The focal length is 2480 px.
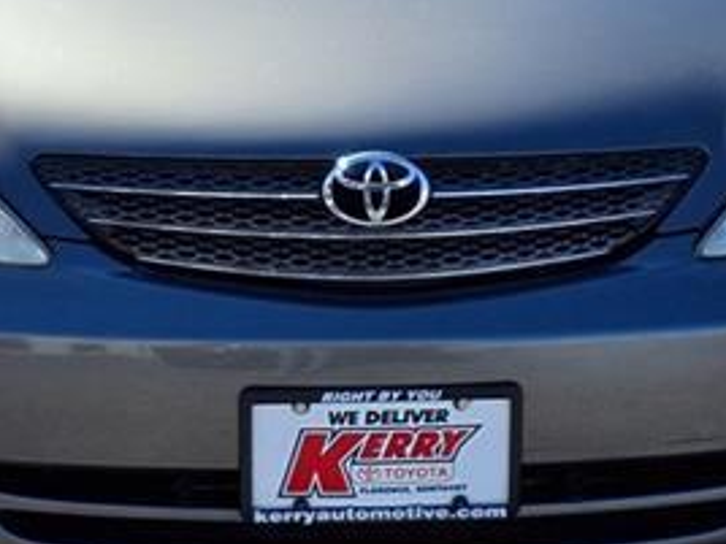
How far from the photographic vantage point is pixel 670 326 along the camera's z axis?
305 cm

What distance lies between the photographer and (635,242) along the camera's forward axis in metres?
3.13

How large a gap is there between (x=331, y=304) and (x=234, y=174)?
21 cm

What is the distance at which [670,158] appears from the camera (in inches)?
125

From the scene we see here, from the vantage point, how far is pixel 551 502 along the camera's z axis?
311cm

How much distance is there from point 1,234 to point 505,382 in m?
0.66

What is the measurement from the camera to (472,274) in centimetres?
310

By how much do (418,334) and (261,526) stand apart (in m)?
0.32

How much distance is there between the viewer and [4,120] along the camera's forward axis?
125 inches

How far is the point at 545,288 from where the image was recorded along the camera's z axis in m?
3.09

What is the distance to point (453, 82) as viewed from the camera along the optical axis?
321 cm

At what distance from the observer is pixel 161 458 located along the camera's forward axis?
120 inches

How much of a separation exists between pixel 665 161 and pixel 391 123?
0.35 m

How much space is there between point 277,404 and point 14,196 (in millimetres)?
430

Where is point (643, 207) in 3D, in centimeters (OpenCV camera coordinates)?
(35, -8, 314)

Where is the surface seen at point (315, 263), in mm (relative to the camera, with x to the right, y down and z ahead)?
(-59, -10, 3093)

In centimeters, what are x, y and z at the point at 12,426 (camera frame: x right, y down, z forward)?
(-43, 19, 306)

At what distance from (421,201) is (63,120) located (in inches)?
18.7
